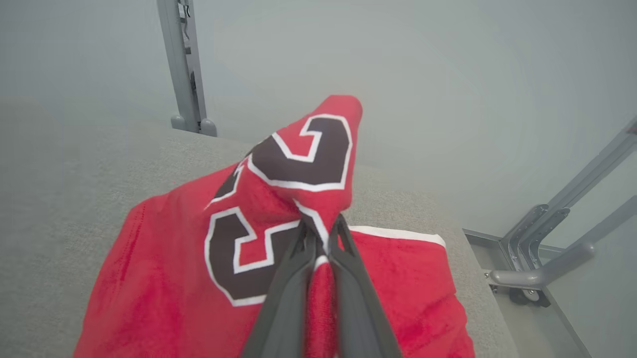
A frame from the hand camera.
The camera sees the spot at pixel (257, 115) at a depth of 63.1 centimetres.
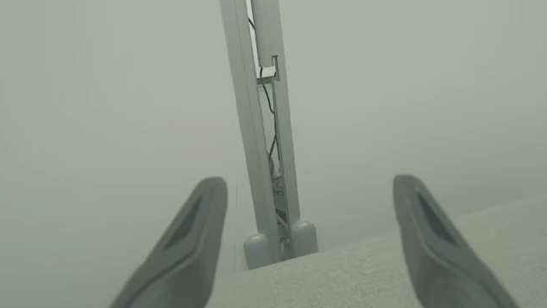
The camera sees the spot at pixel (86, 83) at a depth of 54.3 centimetres.
